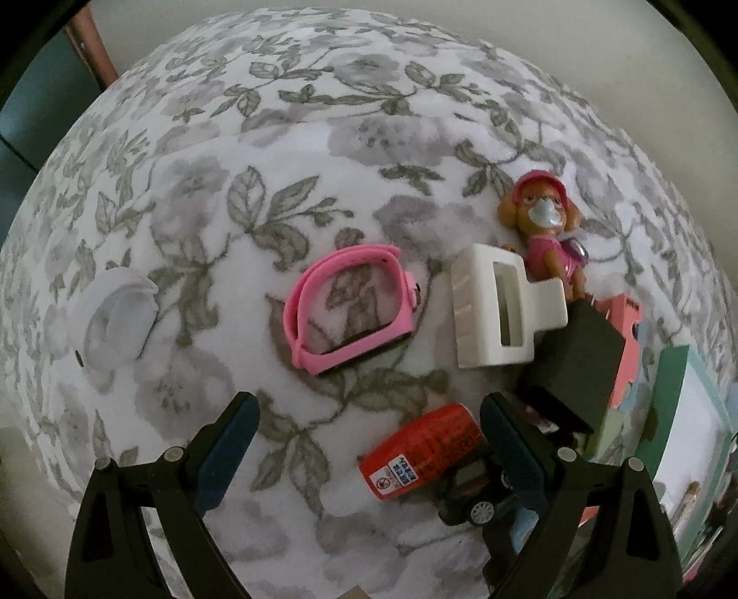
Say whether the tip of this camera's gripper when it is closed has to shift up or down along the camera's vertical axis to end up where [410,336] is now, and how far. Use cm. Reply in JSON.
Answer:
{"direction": "up", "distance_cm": 2.6}

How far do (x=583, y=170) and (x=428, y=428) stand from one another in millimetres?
215

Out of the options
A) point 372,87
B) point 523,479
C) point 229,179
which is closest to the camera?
point 523,479

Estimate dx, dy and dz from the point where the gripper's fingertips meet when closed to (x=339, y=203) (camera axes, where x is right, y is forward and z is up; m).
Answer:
(-0.015, 0.014, 0.096)

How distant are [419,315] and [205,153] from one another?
0.173m

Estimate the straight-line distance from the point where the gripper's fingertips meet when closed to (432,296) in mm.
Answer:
55

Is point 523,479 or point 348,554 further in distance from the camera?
point 348,554

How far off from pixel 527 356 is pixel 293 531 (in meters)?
0.140

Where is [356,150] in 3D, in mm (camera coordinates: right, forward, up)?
(-7, 151, 100)

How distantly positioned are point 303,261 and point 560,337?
125 millimetres

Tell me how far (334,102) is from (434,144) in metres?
0.083

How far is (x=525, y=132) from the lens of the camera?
6.49 inches

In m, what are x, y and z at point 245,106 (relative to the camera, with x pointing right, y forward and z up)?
(-0.098, 0.164, 0.167)

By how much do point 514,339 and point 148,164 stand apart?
26.9 centimetres

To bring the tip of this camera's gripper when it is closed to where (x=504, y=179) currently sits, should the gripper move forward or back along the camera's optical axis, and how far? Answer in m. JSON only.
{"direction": "forward", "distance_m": 0.022}

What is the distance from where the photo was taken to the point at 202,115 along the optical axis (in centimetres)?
16.3

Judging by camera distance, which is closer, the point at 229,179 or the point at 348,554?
the point at 348,554

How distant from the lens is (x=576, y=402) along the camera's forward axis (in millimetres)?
89

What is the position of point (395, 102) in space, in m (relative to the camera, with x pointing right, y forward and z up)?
(0.021, 0.165, 0.158)

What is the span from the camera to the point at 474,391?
0.127 m

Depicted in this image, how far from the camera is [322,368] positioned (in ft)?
0.362

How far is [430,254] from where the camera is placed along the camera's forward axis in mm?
140

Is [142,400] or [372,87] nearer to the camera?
[142,400]

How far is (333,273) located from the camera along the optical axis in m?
0.136

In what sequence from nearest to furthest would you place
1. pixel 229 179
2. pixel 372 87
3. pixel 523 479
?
pixel 523 479 → pixel 229 179 → pixel 372 87

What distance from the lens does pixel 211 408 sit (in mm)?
121

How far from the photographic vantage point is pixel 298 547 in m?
0.107
